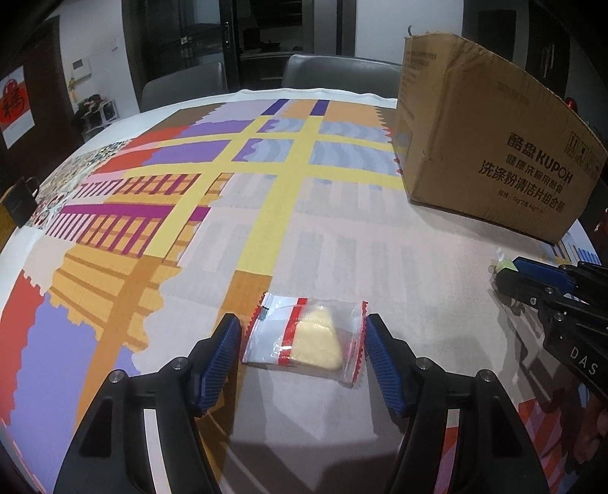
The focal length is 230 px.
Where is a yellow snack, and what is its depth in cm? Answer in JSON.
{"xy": [315, 347], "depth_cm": 10.7}
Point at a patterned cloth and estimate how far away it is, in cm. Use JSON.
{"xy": [170, 228], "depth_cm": 17.3}
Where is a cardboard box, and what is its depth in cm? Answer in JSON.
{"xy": [486, 143], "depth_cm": 11.8}
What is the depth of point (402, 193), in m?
0.197
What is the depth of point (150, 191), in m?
0.213
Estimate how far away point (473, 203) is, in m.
0.164
